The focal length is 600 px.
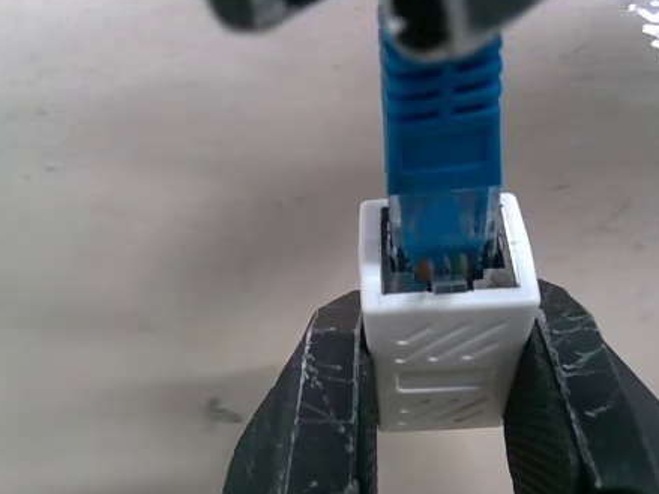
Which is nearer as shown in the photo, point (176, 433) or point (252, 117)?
point (176, 433)

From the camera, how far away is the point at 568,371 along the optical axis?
67 mm

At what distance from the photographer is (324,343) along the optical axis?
0.076 m

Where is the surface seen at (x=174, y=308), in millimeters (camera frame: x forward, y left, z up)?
(133, 34, -14)

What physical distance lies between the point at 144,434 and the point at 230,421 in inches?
0.62

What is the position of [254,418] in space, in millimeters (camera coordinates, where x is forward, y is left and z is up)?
(66, 8, -19)

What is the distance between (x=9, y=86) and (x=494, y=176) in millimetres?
183

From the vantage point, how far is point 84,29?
22.4 cm

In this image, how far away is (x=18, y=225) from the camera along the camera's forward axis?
6.07 inches

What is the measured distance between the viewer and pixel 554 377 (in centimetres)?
6.6

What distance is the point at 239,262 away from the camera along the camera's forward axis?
0.465 ft

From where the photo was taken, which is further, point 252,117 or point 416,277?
point 252,117

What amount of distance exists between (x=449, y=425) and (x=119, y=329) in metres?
0.077

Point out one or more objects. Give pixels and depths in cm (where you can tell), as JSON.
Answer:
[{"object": "white coupler", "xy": [449, 344], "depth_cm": 7.6}, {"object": "blue cable", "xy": [439, 134]}]

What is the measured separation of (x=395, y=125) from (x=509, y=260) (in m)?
0.023

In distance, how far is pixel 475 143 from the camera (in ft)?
0.213

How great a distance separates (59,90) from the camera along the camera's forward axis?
0.643 ft

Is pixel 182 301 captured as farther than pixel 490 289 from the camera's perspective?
Yes
